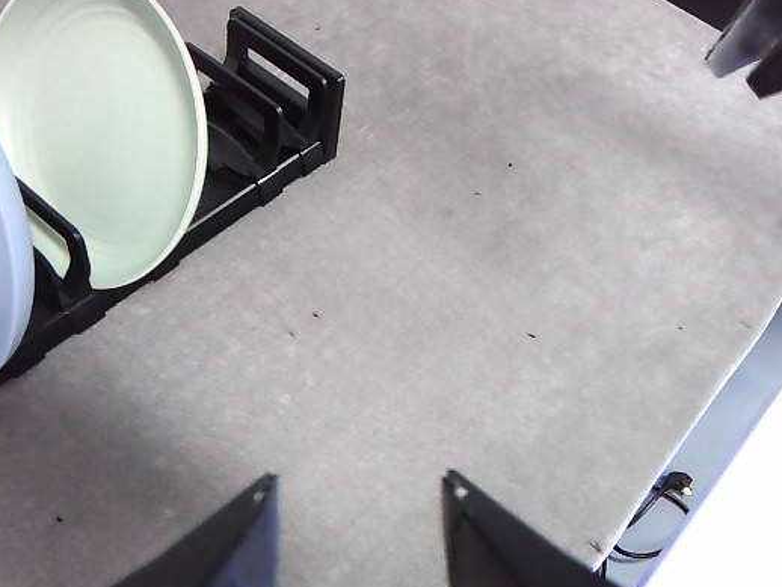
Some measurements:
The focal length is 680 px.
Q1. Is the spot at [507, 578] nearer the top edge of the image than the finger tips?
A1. No.

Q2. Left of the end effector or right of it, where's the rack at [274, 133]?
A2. Left, that's it.

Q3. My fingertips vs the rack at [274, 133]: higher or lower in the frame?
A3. In the frame, the fingertips appear lower than the rack at [274, 133].

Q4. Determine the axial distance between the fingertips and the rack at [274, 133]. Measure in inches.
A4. About 17.2 inches along the axis.

